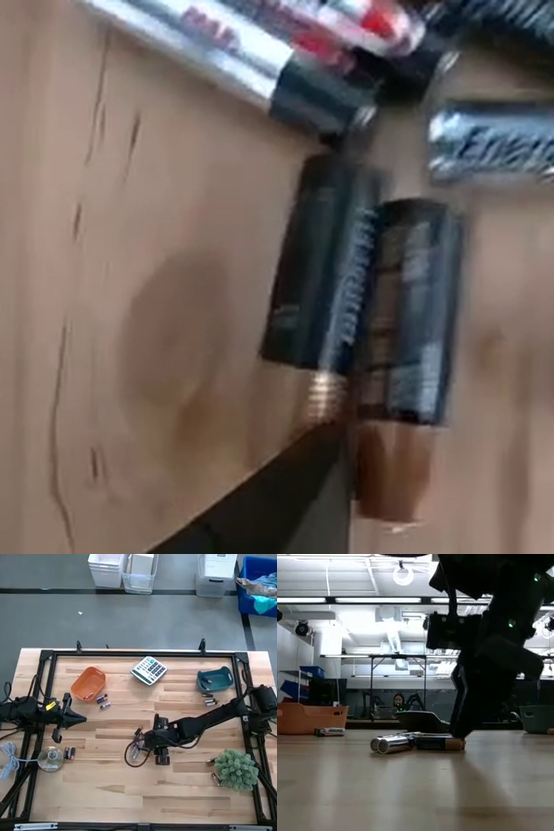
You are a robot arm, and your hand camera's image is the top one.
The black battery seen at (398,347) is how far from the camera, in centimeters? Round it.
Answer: 11 centimeters
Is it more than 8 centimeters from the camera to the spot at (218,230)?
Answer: Yes
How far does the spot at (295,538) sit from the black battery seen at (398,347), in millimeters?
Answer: 46 millimeters
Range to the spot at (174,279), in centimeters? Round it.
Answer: 12 centimeters
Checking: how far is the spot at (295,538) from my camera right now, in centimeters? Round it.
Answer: 7 centimeters
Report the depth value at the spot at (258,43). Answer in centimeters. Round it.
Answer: 12 centimeters
